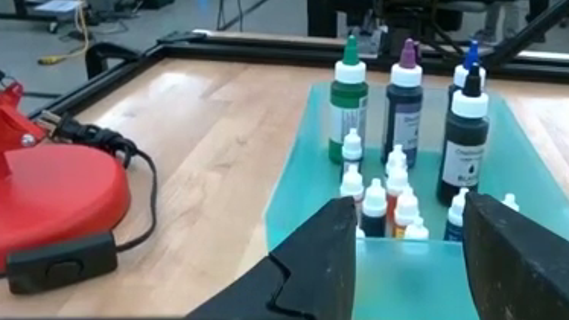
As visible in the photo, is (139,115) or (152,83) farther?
(152,83)

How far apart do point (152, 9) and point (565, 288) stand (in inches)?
173.37

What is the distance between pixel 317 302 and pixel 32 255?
1.045ft

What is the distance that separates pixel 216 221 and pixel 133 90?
1.090 feet

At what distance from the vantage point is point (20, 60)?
331.3cm

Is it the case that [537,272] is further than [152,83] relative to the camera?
No

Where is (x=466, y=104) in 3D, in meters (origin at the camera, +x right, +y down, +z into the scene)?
(0.134, -0.040, 0.346)

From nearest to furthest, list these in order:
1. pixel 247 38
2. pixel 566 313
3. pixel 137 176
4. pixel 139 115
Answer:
pixel 566 313, pixel 137 176, pixel 139 115, pixel 247 38

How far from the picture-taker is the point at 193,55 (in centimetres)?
79.3

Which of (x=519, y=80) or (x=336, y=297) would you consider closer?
(x=336, y=297)

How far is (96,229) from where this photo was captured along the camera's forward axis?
0.386 m

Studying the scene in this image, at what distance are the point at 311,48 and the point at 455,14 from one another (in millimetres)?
350

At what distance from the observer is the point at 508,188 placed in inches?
15.85

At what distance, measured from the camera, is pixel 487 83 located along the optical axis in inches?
27.11

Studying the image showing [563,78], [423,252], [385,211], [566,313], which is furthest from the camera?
[563,78]

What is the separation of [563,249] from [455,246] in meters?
0.203

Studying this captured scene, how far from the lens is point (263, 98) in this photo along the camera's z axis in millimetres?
641

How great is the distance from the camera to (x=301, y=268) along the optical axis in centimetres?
7.3

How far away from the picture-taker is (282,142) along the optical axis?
20.78 inches

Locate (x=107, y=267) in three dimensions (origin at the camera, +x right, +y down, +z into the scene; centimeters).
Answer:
(-11.6, 7.1, 35.6)

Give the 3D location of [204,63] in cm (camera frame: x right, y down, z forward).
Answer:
(-12.0, -14.9, 77.3)

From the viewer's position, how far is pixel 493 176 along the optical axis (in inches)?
17.44
